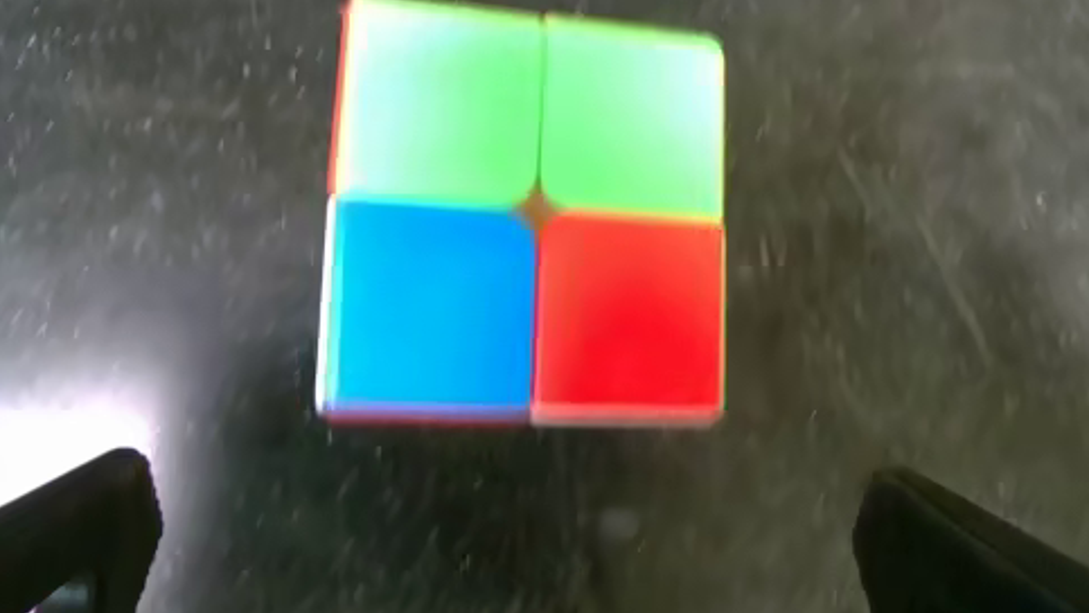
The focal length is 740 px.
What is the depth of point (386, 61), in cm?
9.2
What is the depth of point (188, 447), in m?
0.129
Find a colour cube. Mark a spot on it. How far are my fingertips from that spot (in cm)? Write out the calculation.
Where the fingertips would meet: at (515, 465), depth ~ 9.8 cm
Colour cube: at (524, 294), depth ~ 9.2 cm
Ahead = object depth - fingertip depth = 9.2 - 9.8 = -0.6 cm
Right of the fingertips ~ 0.1 cm
Down from the fingertips ~ -2.3 cm
Total distance = sqrt(ahead**2 + right**2 + down**2) = sqrt((-0.6)**2 + 0.1**2 + (-2.3)**2) = 2.4 cm
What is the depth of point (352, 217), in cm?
8.8
